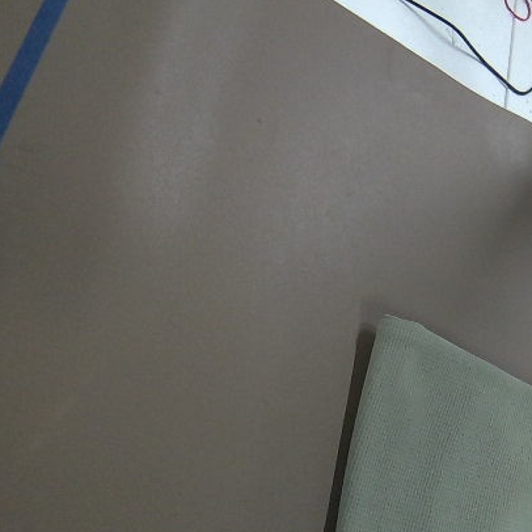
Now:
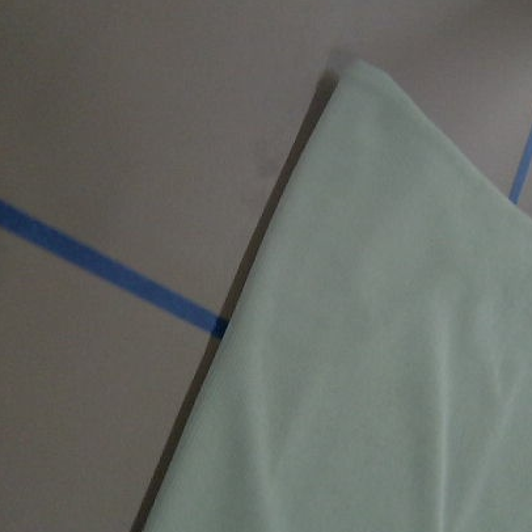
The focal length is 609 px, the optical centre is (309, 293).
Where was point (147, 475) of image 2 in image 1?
out of view
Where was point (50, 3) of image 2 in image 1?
[125, 450]
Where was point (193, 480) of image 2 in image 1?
out of view
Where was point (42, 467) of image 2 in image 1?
out of view
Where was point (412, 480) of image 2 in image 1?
out of view
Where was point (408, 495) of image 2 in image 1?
out of view
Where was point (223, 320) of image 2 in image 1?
out of view
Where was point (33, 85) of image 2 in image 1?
out of view
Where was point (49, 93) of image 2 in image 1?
out of view
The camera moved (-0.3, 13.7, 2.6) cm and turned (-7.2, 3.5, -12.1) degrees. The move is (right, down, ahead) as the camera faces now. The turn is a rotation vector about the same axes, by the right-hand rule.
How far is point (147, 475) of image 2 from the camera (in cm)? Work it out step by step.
Match in image 1: out of view, so can't triangulate
Estimated depth ≈ 27.2 cm
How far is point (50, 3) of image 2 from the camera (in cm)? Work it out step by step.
Match in image 1: (125, 450)
Lens distortion: small
Without the rotation = (125, 450) rotated by (7.2, -3.5, 12.1) degrees = (67, 328)
Parallax in y = 328 - 3 = 325 px
Pixels from centre = 328 - 293 = 35 px
Depth = (focal length × move down - pixels from centre × move ahead) / parallax = (609 × 13.7 - 35 × 2.6) / 325 = (8343.3 - 91) / 325 = 8252.3 / 325 = 25.4 cm
